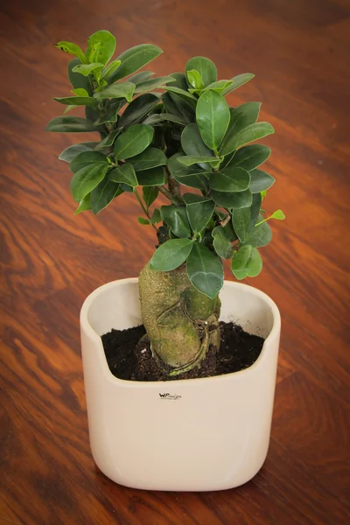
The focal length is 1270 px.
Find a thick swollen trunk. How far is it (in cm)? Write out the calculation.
Pixel: (178, 318)
Endpoints: (148, 263), (196, 365)
Apparent size = √((196 − 148)² + (365 − 263)²) = 113 px
True size ≈ 8.1 cm
Distance = focal length × true size / apparent size = 1270 × 8.1 / 113 = 91.0 cm
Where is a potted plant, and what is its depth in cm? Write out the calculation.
Pixel: (177, 272)
Endpoints: (152, 45), (194, 489)
Apparent size = √((194 − 152)² + (489 − 45)²) = 446 px
True size ≈ 31.4 cm
Distance = focal length × true size / apparent size = 1270 × 31.4 / 446 = 89.4 cm
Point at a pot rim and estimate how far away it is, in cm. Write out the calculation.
Pixel: (178, 381)
Endpoints: (91, 339), (278, 335)
Apparent size = √((278 − 91)² + (339 − 335)²) = 187 px
True size ≈ 13.6 cm
Distance = focal length × true size / apparent size = 1270 × 13.6 / 187 = 92.4 cm
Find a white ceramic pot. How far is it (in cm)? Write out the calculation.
Pixel: (178, 408)
Endpoints: (84, 371), (269, 430)
Apparent size = √((269 − 84)² + (430 − 371)²) = 194 px
True size ≈ 14.1 cm
Distance = focal length × true size / apparent size = 1270 × 14.1 / 194 = 92.3 cm
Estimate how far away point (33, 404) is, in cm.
103.9
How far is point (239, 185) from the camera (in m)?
0.819
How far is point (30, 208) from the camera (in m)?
1.276
